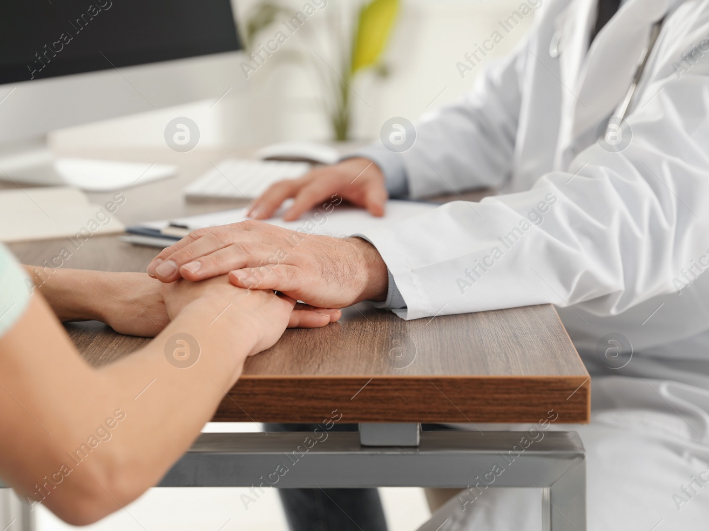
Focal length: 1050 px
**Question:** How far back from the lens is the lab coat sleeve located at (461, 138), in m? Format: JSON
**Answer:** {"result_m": 1.39}

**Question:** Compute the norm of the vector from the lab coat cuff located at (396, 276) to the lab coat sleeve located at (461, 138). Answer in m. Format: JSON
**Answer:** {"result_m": 0.51}

